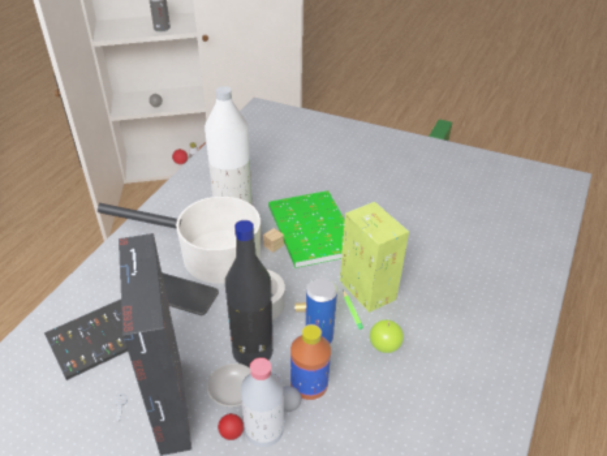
From the lens, the book seen at 310,227 is about 1.32 meters away.
The depth at the bottle seen at 249,300 is 0.93 meters.
The distance between the lens and the pot seen at 202,231 is 1.31 meters.
The spot at 319,159 sits deeper in the scene than the box seen at 153,343, by 0.81 meters.
In camera coordinates, the spot at 285,379 has a depth of 1.03 meters.
Comparing the spot at 124,351 with the spot at 311,239, the nearer to the camera is the spot at 124,351.
